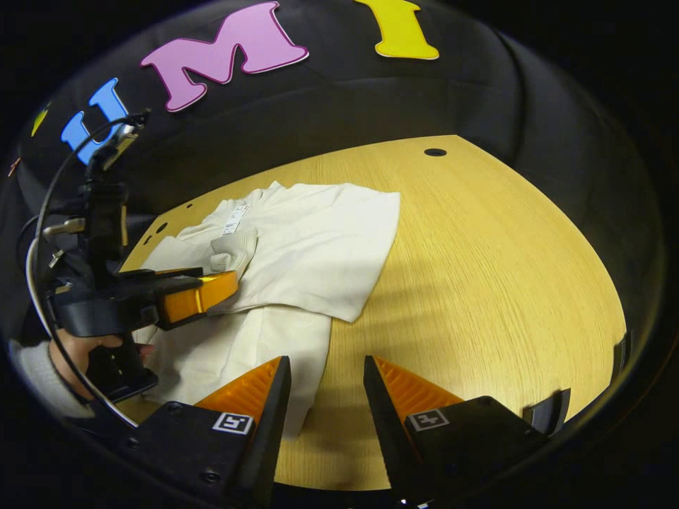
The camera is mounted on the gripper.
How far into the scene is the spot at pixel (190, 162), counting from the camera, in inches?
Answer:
19.6 in.
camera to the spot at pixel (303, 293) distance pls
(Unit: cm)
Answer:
21.2 cm.
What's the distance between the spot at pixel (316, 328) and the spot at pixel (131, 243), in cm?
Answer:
85.2 cm.
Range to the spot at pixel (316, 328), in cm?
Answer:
20.9 cm.
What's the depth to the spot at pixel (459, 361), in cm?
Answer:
15.7 cm.
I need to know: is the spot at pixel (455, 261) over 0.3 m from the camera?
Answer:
Nope.
